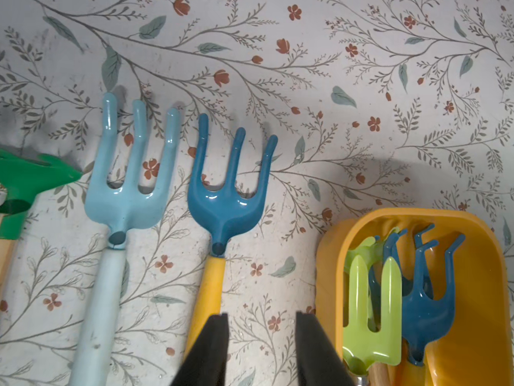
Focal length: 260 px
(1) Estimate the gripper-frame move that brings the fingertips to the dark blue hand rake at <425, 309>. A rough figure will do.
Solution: In the end effector's frame, the offset from the fingertips to the dark blue hand rake at <425, 309> is 16 cm right, 13 cm down and 11 cm forward.
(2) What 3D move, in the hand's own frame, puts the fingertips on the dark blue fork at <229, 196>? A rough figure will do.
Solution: In the end effector's own frame, reaching the dark blue fork at <229, 196> takes a move of 3 cm left, 3 cm down and 14 cm forward.
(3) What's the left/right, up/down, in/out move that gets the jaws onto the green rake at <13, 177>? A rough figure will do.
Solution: Along the gripper's own axes, the green rake at <13, 177> is offset from the fingertips by 19 cm left, 0 cm up and 12 cm forward.
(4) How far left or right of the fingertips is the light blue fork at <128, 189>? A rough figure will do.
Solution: The side offset from the fingertips to the light blue fork at <128, 189> works out to 11 cm left.
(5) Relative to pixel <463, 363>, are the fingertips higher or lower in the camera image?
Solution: The fingertips are higher in the camera image.
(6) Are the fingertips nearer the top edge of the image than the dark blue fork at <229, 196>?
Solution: No.
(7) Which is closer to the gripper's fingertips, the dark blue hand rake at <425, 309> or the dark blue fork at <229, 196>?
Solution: Of the dark blue hand rake at <425, 309> and the dark blue fork at <229, 196>, the manipulator's fingertips sit nearer to the dark blue fork.
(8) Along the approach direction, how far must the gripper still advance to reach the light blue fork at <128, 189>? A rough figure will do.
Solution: The remaining forward travel before the fingers are even with the light blue fork at <128, 189> is 13 cm.
